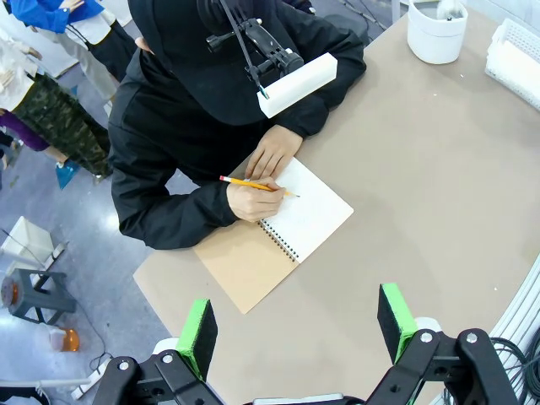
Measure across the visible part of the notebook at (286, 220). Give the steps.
Actual size ≈ 27.8 cm
Edge pixels: (218, 282), (326, 185)
Size in pixels = √((326 − 218)² + (282 − 185)²) = 145 px
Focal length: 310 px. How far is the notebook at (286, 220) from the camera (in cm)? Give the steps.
Depth = focal length × actual size ÷ size in pixels = 310 × 27.8 ÷ 145 = 59.4 cm
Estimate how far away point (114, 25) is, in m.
1.340
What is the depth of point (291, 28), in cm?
54.6
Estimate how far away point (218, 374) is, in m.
0.509
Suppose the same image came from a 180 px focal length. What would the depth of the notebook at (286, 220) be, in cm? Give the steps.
Depth = focal length × actual size ÷ size in pixels = 180 × 27.8 ÷ 145 = 34.5 cm
